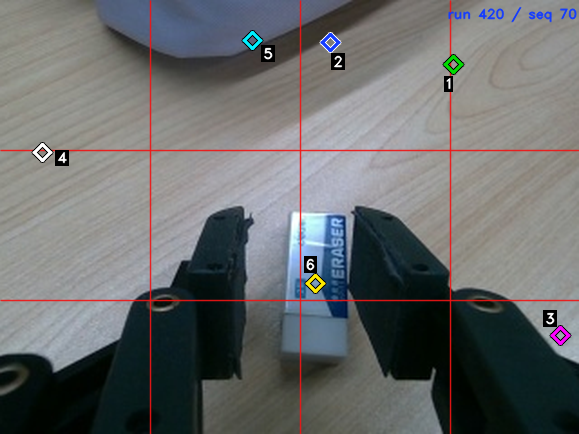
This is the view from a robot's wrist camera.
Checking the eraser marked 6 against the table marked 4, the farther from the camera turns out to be the table.
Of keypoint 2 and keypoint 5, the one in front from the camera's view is keypoint 5.
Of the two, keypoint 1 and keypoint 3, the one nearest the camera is keypoint 3.
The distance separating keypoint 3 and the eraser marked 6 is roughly 7.9 cm.
